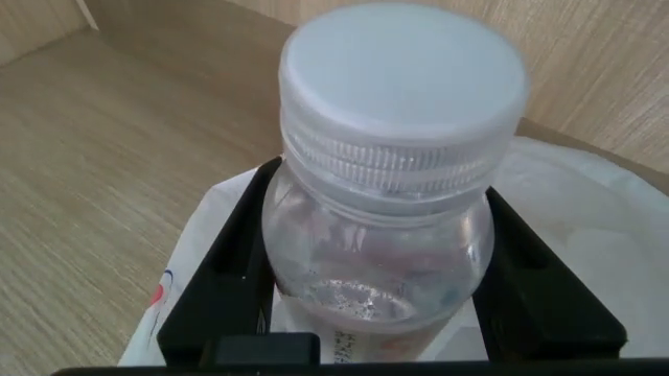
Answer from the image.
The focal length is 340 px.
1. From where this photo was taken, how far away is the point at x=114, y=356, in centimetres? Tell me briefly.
That's 21.2 centimetres.
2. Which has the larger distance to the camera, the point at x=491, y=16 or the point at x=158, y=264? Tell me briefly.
The point at x=491, y=16 lies farther out.
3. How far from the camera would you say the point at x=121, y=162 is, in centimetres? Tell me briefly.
About 29.0 centimetres.
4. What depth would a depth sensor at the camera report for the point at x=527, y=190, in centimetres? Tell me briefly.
About 26.2 centimetres.
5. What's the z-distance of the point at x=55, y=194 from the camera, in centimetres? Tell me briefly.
About 27.5 centimetres from the camera.
